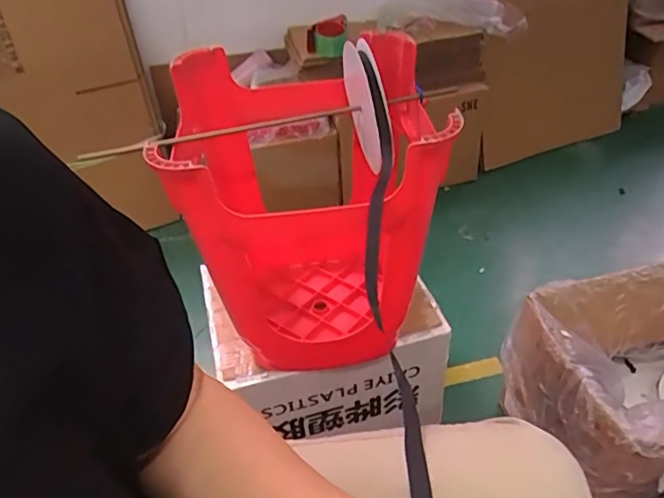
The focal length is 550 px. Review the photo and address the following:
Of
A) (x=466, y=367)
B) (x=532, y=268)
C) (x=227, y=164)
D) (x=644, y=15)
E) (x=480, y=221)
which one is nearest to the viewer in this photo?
(x=227, y=164)

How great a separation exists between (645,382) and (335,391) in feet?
2.083

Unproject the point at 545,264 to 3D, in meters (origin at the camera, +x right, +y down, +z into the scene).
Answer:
(0.604, 0.044, 1.547)

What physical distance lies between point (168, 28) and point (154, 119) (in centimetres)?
27.6

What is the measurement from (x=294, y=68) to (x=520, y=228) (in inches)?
32.50

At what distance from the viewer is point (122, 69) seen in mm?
1523

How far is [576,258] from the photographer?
1.602 m

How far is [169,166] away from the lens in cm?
58.7

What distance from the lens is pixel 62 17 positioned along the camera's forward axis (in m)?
1.383

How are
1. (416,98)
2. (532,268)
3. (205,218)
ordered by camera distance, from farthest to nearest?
(532,268)
(416,98)
(205,218)

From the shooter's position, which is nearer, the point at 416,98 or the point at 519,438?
the point at 519,438

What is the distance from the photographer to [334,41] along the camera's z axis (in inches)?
59.46

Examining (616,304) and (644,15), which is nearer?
(616,304)

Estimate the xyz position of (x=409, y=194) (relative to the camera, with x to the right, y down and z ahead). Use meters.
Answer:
(0.094, -0.066, 0.666)

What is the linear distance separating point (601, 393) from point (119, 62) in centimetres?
141.6

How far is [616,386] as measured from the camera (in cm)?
92.8

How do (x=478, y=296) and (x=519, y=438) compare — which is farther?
(x=478, y=296)

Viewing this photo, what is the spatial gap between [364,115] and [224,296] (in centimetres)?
34.2

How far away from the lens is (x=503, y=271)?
1.531 metres

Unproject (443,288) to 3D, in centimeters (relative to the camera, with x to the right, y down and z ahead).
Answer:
(33.5, 12.0, 163.6)

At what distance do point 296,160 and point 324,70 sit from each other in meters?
0.409

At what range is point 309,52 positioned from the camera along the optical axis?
1557 mm

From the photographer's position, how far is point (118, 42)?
149.9 cm
